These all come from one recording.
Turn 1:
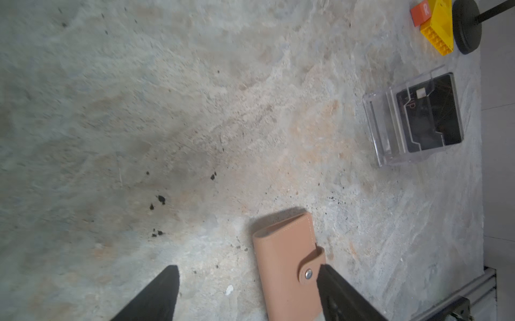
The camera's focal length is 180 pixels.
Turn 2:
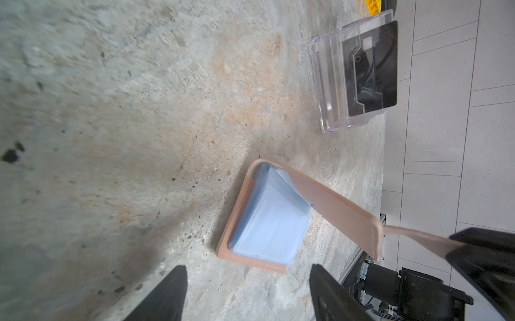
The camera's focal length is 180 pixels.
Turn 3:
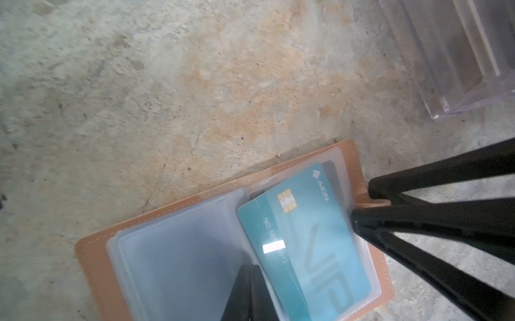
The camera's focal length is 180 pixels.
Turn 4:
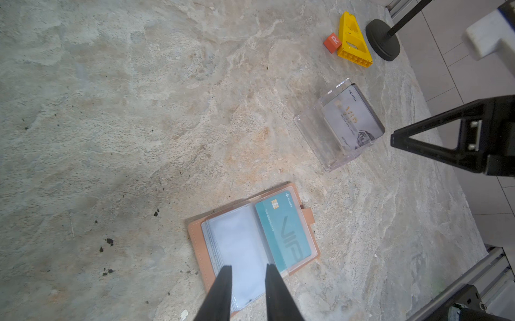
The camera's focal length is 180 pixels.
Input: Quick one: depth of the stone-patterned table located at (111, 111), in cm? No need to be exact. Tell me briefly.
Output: Roughly 20 cm from the viewpoint.
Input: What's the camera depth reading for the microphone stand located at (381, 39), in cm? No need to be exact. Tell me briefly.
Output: About 46 cm.
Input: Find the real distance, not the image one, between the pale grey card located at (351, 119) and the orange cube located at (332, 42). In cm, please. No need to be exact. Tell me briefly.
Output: Close to 20 cm.
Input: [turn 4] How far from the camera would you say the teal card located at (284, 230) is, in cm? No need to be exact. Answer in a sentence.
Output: I'd estimate 23 cm.
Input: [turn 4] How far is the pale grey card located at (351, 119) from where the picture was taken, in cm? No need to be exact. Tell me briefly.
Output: 28 cm from the camera.
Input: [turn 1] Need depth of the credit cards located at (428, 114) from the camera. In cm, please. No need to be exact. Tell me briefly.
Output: Somewhere near 25 cm.
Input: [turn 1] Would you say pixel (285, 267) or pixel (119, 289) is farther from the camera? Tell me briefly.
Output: Pixel (285, 267), by depth.
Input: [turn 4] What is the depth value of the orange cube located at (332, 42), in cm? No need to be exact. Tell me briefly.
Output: Estimated at 38 cm.
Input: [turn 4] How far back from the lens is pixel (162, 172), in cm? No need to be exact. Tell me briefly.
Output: Estimated at 20 cm.
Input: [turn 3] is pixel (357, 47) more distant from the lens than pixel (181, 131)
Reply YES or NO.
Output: YES
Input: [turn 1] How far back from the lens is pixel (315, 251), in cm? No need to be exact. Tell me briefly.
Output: Maybe 20 cm.
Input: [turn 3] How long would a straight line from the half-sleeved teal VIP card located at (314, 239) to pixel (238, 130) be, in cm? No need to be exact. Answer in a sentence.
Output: The distance is about 7 cm.
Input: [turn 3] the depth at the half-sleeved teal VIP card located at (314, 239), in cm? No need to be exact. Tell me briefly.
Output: 10 cm from the camera.
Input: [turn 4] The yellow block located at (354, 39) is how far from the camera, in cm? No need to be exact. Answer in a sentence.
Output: That's 41 cm.
